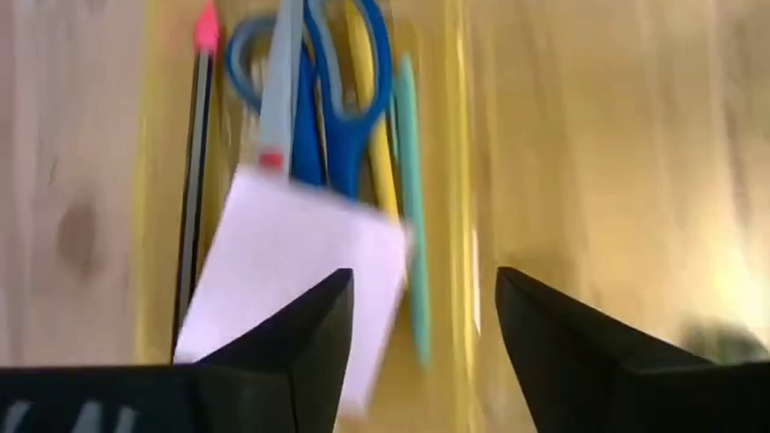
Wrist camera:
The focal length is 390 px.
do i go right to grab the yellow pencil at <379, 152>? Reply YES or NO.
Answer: NO.
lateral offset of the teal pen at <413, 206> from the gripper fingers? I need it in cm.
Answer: Around 0.1 cm to the left.
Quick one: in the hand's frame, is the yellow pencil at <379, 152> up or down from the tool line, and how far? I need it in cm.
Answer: Offset is 2.1 cm up.
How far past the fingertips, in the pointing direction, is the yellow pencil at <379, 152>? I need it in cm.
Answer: About 7.9 cm, forward only.
